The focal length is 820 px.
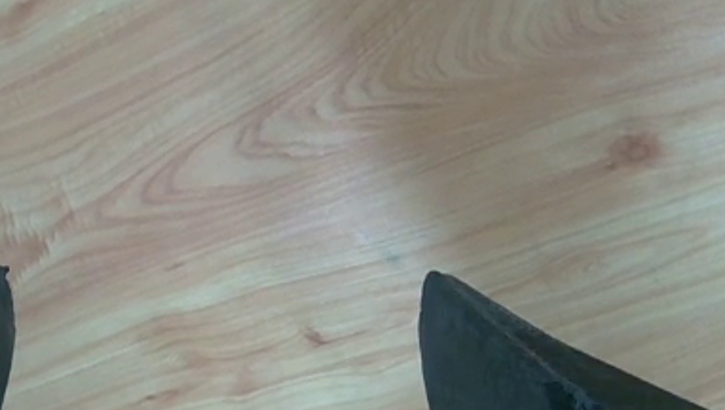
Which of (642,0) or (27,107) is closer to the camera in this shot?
(642,0)

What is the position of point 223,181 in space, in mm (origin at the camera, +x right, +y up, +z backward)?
(-53, 9, -305)

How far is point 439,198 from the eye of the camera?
0.301 m

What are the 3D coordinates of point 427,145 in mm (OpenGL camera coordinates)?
(21, 21, -295)

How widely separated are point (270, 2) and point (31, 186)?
0.399 feet

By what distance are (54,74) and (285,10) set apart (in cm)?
9.3

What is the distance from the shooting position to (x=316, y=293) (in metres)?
0.316

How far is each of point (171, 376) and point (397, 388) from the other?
0.092m

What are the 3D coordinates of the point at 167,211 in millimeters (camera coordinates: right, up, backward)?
(-76, -3, -311)

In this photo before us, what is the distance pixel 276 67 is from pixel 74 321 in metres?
0.138

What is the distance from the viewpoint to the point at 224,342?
0.326 metres

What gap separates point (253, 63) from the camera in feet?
0.952

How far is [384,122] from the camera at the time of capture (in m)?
0.294

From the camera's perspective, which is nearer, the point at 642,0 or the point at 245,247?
the point at 642,0

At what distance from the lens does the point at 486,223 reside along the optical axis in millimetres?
302

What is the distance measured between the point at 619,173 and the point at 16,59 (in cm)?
22.1

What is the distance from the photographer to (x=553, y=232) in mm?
301

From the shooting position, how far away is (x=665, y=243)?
0.299 m

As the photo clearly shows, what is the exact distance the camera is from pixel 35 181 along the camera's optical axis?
1.020 ft

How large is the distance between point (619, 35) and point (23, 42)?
210 millimetres
